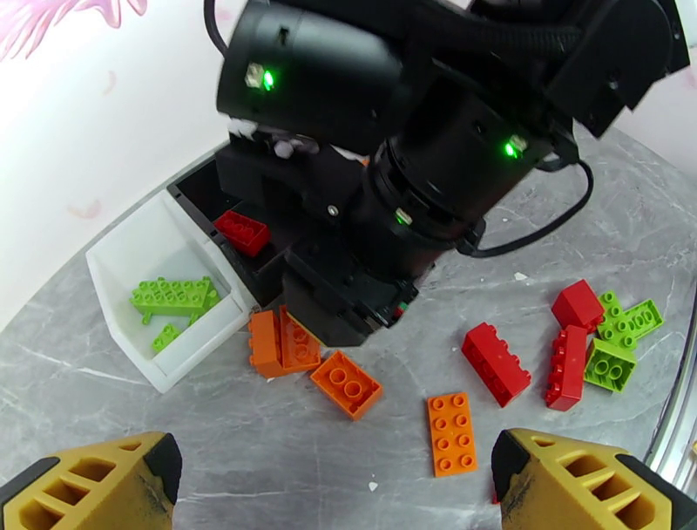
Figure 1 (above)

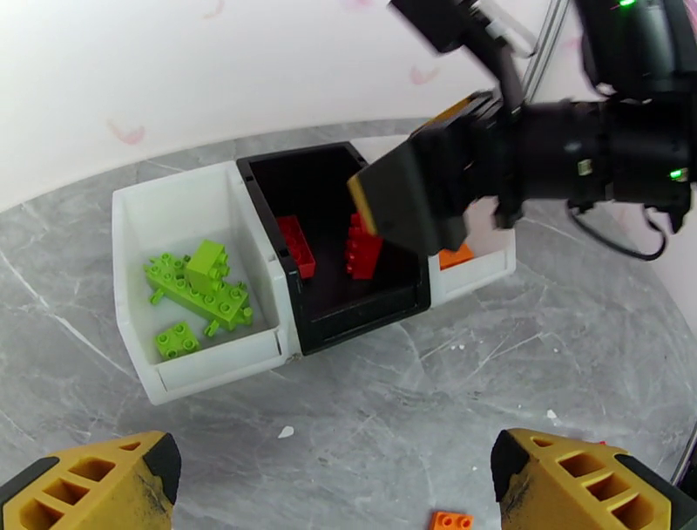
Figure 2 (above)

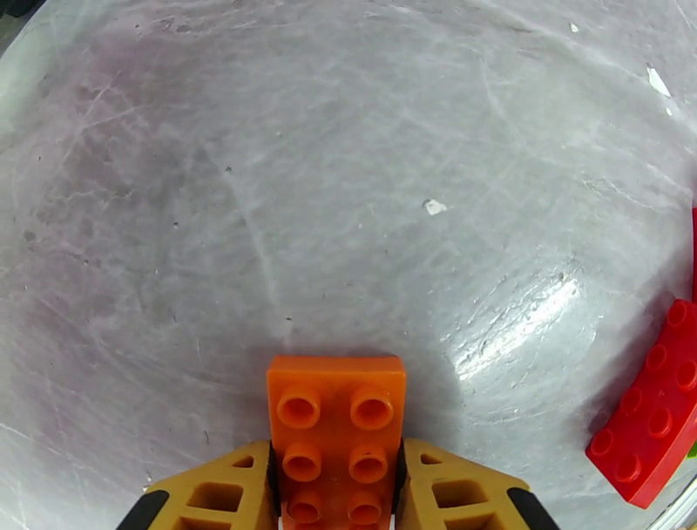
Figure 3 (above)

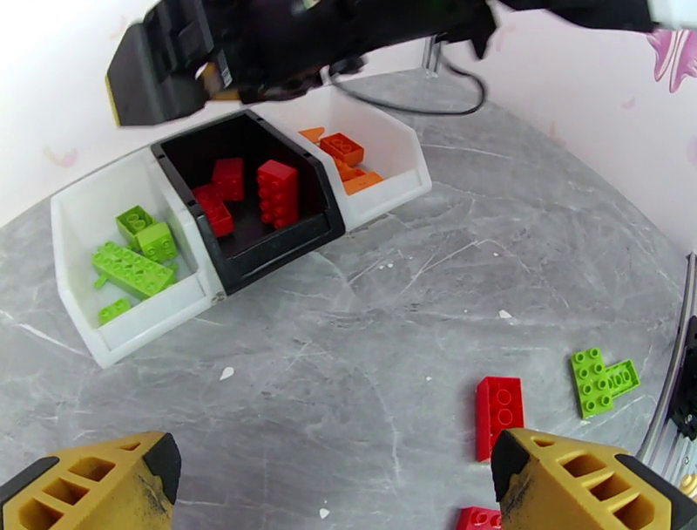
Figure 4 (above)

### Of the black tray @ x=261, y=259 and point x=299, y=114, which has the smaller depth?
black tray @ x=261, y=259

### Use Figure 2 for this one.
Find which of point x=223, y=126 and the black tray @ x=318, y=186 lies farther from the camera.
point x=223, y=126

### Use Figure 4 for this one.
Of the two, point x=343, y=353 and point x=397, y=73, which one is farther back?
point x=397, y=73

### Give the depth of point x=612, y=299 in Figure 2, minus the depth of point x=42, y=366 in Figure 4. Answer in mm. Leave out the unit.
153

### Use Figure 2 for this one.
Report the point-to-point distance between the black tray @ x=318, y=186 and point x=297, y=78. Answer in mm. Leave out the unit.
214

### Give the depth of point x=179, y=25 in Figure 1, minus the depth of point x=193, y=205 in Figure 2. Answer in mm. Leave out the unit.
90

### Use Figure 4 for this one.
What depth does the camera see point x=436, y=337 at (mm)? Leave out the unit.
298

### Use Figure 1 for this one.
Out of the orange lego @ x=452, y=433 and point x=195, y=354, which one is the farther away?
point x=195, y=354

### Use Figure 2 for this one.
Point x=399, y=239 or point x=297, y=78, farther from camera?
point x=297, y=78

